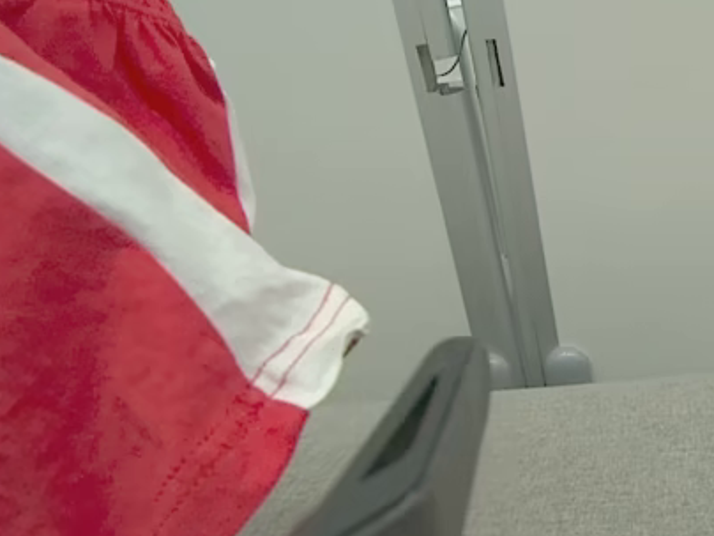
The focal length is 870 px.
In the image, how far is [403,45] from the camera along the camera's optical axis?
2.214ft

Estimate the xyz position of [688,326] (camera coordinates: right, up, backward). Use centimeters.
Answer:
(27.0, -4.9, -68.8)

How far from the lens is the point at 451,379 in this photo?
10.2 centimetres

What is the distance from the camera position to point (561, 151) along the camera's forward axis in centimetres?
66.8

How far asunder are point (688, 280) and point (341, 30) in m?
0.330

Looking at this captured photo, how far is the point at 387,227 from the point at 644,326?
22.7 cm

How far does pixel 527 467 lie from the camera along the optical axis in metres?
0.371

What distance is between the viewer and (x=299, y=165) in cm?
74.3

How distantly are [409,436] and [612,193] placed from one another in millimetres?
607

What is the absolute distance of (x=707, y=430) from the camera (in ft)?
1.193

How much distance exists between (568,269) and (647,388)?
292mm

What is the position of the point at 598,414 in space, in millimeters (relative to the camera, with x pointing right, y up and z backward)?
(112, -71, -404)

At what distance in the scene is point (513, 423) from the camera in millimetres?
417

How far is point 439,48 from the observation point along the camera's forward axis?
0.669 m

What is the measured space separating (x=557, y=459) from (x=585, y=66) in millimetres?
363

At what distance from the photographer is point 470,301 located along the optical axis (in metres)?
0.744

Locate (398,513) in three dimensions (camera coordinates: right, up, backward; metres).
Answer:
(0.004, -0.023, -0.083)
